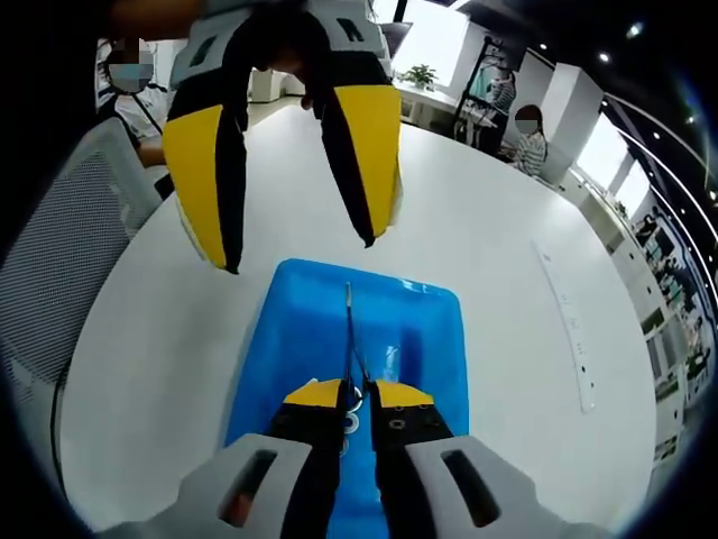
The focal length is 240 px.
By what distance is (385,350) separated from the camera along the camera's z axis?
0.574 feet

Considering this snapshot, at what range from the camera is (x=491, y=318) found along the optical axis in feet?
0.714

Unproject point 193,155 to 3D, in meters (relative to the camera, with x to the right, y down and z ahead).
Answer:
(-0.045, -0.032, 0.046)

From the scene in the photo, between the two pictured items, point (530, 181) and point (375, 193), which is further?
point (530, 181)

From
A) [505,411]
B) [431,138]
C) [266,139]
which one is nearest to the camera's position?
[505,411]

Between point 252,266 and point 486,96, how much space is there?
6.240 feet

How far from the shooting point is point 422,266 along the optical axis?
242 mm

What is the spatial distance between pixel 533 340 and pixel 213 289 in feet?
1.084

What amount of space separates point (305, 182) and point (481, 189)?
0.345 m

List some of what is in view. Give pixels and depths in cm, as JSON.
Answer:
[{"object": "blue container", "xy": [421, 326], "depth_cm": 17.7}]

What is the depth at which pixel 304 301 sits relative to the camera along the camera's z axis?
6.68 inches

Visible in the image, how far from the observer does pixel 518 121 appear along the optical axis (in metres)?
1.375

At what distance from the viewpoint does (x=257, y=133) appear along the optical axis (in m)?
0.395

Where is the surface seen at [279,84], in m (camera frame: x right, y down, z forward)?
(-1.401, -3.308, 2.976)

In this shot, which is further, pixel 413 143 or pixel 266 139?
pixel 413 143

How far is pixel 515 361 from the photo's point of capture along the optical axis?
0.624 ft

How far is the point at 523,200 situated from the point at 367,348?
534 millimetres

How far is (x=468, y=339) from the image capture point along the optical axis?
197 millimetres
